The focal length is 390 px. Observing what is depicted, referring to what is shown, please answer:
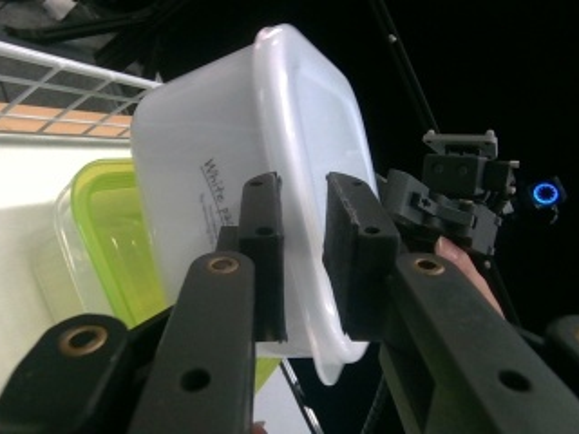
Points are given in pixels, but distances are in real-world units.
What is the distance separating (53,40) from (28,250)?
149.2 centimetres

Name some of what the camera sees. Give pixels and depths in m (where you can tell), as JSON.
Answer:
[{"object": "tub", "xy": [256, 136], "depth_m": 0.124}, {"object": "green-lidded container", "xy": [114, 245]}]

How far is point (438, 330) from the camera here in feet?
0.19

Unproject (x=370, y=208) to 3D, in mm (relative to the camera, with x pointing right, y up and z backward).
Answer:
(18, 2, -90)

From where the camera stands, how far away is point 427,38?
1.13 meters

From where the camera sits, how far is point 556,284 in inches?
44.28

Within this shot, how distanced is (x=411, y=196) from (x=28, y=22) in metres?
1.58

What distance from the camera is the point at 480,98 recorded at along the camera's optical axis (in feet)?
3.67

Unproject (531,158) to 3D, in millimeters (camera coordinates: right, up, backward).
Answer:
(670, 163, -1105)

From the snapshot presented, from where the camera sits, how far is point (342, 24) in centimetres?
120.2

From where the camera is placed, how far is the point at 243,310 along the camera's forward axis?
6.1 centimetres

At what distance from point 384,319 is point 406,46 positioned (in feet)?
4.04

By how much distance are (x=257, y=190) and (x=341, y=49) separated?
123.9cm

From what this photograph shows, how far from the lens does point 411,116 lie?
117.9 cm

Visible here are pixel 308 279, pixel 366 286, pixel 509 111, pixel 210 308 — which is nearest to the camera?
pixel 210 308

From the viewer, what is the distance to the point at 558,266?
3.670 feet

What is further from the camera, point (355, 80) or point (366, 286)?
point (355, 80)
